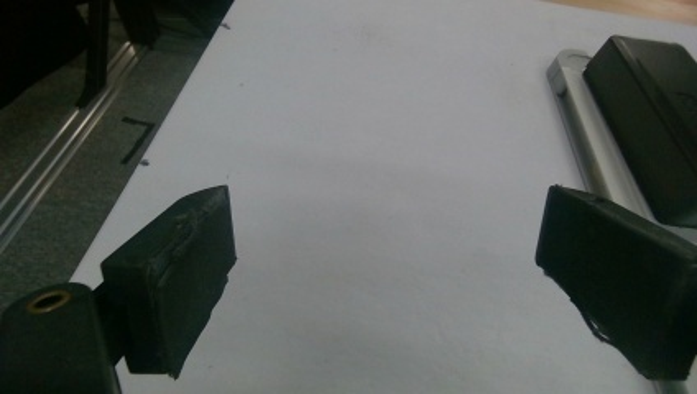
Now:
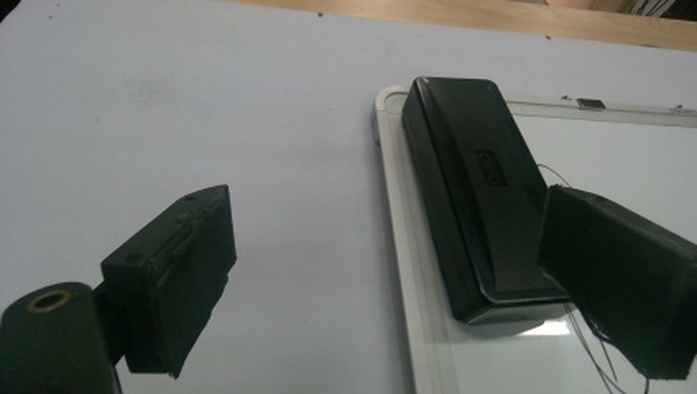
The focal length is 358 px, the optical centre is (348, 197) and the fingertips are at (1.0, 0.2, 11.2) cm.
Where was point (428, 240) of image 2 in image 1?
[629, 175]
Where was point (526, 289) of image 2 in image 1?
out of view
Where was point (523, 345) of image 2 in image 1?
out of view
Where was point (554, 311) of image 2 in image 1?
out of view
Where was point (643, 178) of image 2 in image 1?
out of view
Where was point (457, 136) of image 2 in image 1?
[657, 81]
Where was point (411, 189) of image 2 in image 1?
[601, 128]
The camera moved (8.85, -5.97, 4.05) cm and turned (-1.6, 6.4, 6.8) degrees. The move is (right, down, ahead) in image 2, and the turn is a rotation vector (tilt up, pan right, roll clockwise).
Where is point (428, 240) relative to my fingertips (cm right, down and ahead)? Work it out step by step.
Same point in image 1: (629, 175)
Lens distortion: small
With the camera's turn undone = (629, 175) rotated by (1.6, -6.4, -6.8) degrees = (566, 138)
Shift in x = 566 - 428 = 138 px
Pixels from centre = 566 - 348 = 218 px
Depth = (focal length * move right - pixels from centre * move ahead) / shift = (358 * 8.85 - 218 * 4.05) / 138 = (3168.3 - 882.9) / 138 = 2285.4 / 138 = 16.6 cm
Right of the camera = (x - centre x) * depth / focal length = (428 - 348) * 16.6 / 358 = 3.7 cm
Down from the camera = (y - centre y) * depth / focal length = (240 - 197) * 16.6 / 358 = 2.0 cm
Offset = (right, down, depth) - fingertips = (3.7, 2.0, 16.6) - (1.0, 0.2, 11.2) = (2.7, 1.8, 5.4) cm
Between the fingers? no
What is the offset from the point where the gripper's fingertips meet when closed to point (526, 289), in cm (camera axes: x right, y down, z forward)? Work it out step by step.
Same point in image 1: out of view, so can't triangulate
Depth ≈ 13.5 cm
Right of the camera = (x - centre x) * depth / focal length = (526 - 348) * 13.5 / 358 = 6.7 cm
Down from the camera = (y - centre y) * depth / focal length = (289 - 197) * 13.5 / 358 = 3.5 cm
Offset = (right, down, depth) - fingertips = (6.7, 3.5, 13.5) - (1.0, 0.2, 11.2) = (5.7, 3.3, 2.3) cm
Between the fingers? no
